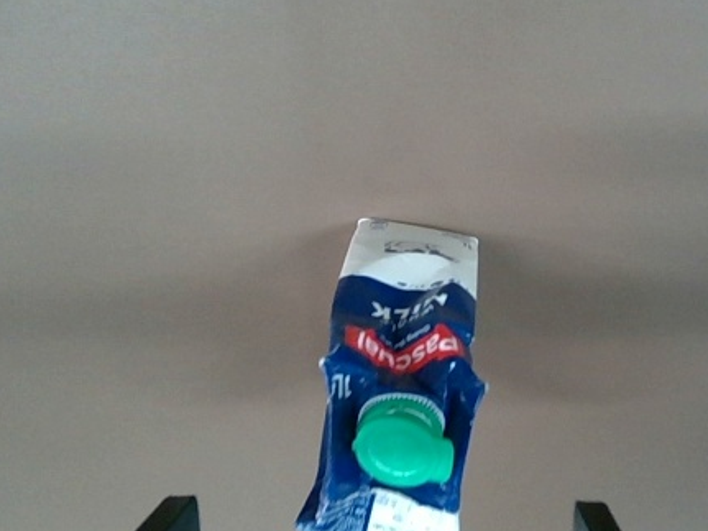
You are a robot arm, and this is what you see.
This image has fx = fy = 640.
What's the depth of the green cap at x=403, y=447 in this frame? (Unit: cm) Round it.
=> 22 centimetres
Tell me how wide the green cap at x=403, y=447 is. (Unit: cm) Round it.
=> 3 centimetres
